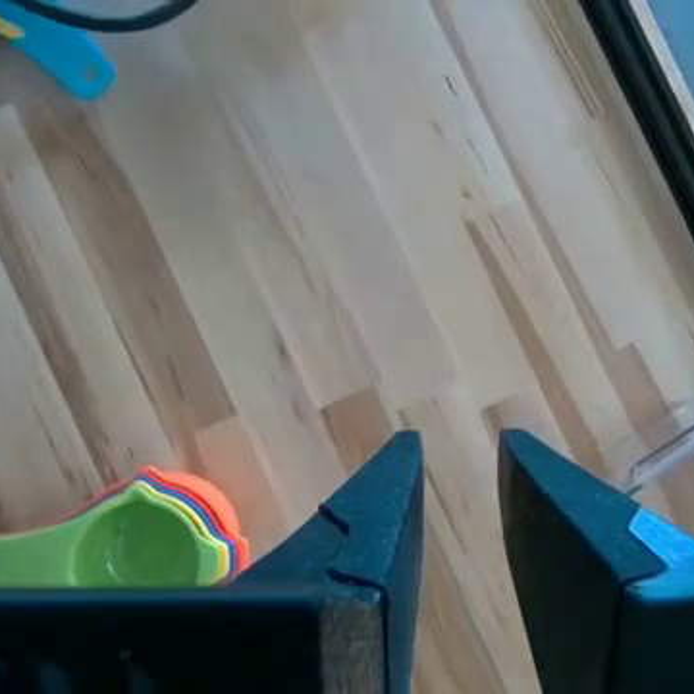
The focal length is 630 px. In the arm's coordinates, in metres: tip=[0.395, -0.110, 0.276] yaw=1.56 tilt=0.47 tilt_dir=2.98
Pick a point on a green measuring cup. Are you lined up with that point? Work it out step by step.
Green measuring cup: at (132, 542)
Where the gripper would land: (387, 424)
Gap right in the image ~ -0.137 m
Gap up in the image ~ -0.063 m
Image right, in the arm's axes = (cos(yaw), sin(yaw)) = (cos(1.56), sin(1.56)) = (0.011, 1.000)
Image up, in the arm's axes = (-sin(yaw), cos(yaw)) = (-1.000, 0.011)
Move = gap right * image right + gap up * image up = -0.137 * (0.011, 1.000) + (-0.063) * (-1.000, 0.011) = (0.061, -0.138) m
New position = tip + move = (0.395, -0.110) + (0.061, -0.138) = (0.456, -0.248) m
Length of the move = sqrt(0.061**2 + (-0.138)**2) = 0.151 m
Lined up (within 0.02 m)? 0.151 >= 0.02, so no
